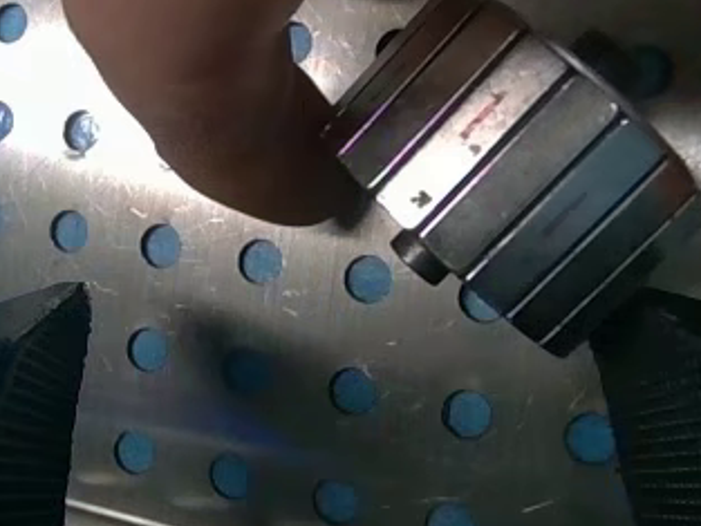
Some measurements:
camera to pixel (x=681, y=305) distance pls 0.092 meters
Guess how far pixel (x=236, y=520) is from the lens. 0.127 meters
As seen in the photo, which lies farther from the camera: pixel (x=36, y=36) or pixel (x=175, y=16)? Pixel (x=36, y=36)
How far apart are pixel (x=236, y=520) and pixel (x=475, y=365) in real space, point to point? 0.041 meters
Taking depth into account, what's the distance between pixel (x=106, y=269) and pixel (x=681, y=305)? 0.078 meters
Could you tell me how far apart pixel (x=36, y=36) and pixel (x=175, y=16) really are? 0.076 meters
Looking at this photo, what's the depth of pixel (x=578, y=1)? 0.118 meters
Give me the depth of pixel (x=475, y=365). 0.120 meters
